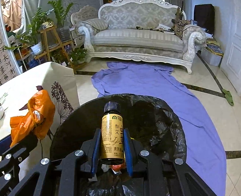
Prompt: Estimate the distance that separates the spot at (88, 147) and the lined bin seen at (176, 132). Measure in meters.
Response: ~0.192 m

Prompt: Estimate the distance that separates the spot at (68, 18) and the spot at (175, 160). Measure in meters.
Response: ~3.560 m

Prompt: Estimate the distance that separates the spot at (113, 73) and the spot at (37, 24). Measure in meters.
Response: ~1.220 m

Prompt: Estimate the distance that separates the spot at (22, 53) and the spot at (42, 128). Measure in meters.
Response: ~1.640 m

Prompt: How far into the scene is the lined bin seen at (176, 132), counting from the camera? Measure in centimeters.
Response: ~20.8 cm

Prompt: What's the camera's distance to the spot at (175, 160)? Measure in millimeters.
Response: ~66 mm

